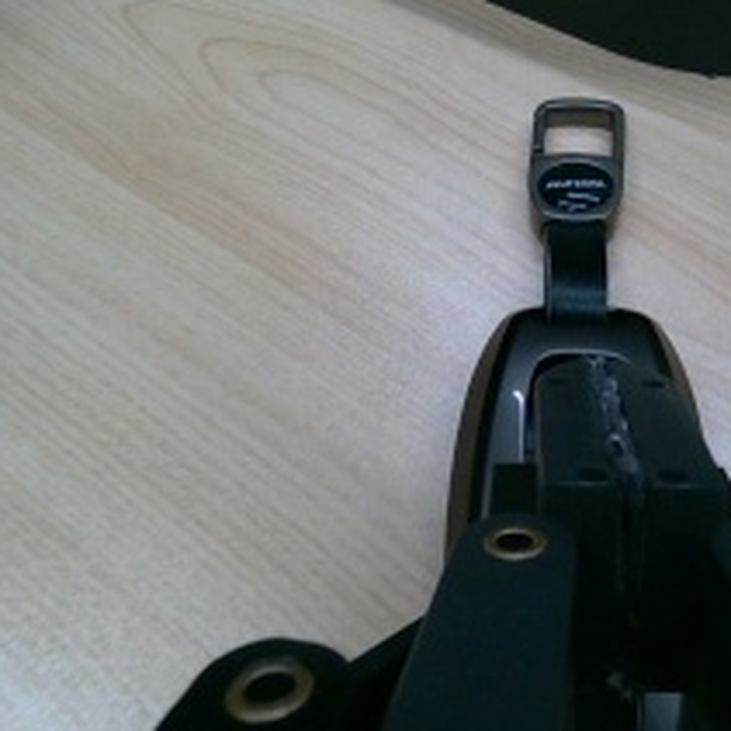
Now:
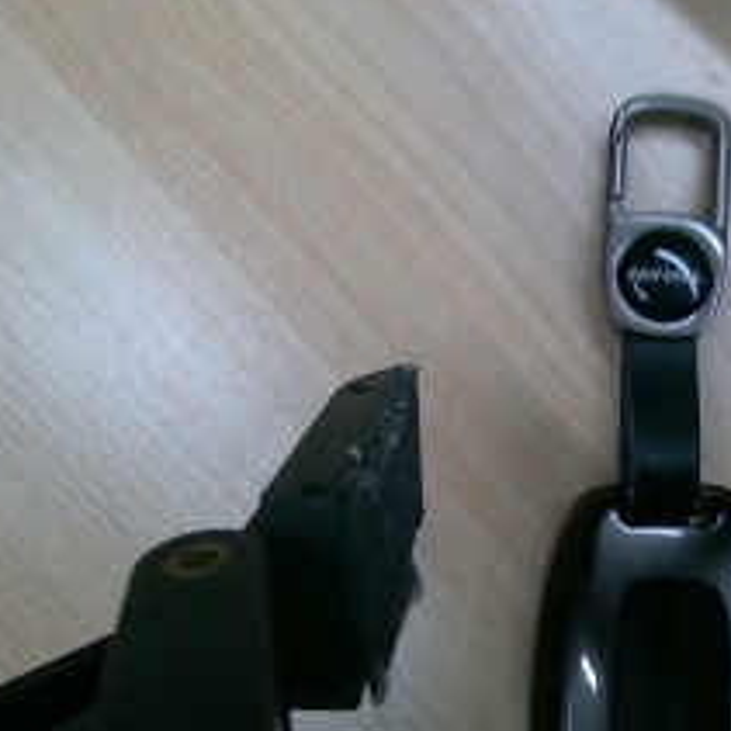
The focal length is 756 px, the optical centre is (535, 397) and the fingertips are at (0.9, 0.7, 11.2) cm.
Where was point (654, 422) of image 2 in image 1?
[568, 275]
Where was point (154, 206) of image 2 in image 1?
[147, 218]
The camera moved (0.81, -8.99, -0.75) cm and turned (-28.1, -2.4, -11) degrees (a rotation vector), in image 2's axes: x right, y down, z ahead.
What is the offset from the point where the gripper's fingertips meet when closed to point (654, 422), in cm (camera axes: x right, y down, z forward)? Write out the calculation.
Match in image 1: (568, 275)
Lens distortion: small
Without the rotation = (568, 275) rotated by (28.1, 2.4, 11) degrees = (682, -161)
Shift in y = -161 − 422 = -583 px
Pixels from centre = -161 − 397 = -558 px
Depth = (focal length × move down − pixels from centre × move ahead) / shift = (756 × (-8.99) − (-558) × (-0.75)) / (-583) = (-6796.44 − 418.5) / (-583) = -7214.94 / (-583) = 12.4 cm
Right of the camera = (x − centre x) × depth / focal length = (654 − 535) × 12.4 / 756 = 2.0 cm
Down from the camera = (y − centre y) × depth / focal length = (422 − 397) × 12.4 / 756 = 0.4 cm
Offset = (right, down, depth) − fingertips = (2.0, 0.4, 12.4) − (0.9, 0.7, 11.2) = (1.1, -0.3, 1.2) cm
Between the fingers? maybe
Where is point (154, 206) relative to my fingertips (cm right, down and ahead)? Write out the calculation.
Match in image 1: (147, 218)
Lens distortion: small
Without the rotation = (147, 218) rotated by (28.1, 2.4, 11) degrees = (164, -360)
Shift in y = -360 − 206 = -566 px
Pixels from centre = -360 − 397 = -757 px
Depth = (focal length × move down − pixels from centre × move ahead) / shift = (756 × (-8.99) − (-757) × (-0.75)) / (-566) = (-6796.44 − 567.75) / (-566) = -7364.19 / (-566) = 13.0 cm
Right of the camera = (x − centre x) × depth / focal length = (154 − 535) × 13.0 / 756 = -6.6 cm
Down from the camera = (y − centre y) × depth / focal length = (206 − 397) × 13.0 / 756 = -3.3 cm
Offset = (right, down, depth) − fingertips = (-6.6, -3.3, 13.0) − (0.9, 0.7, 11.2) = (-7.5, -4.0, 1.8) cm
Between the fingers? no
